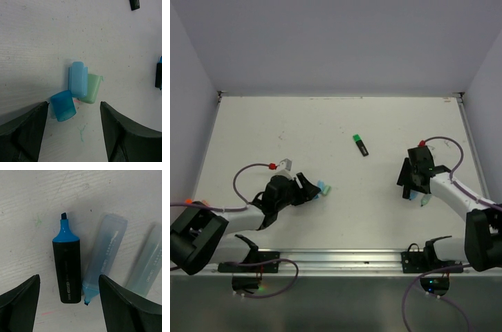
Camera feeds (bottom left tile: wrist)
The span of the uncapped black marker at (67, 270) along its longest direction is 0.100 m.
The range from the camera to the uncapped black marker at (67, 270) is 0.161 m.
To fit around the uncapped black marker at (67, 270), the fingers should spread 0.026 m.
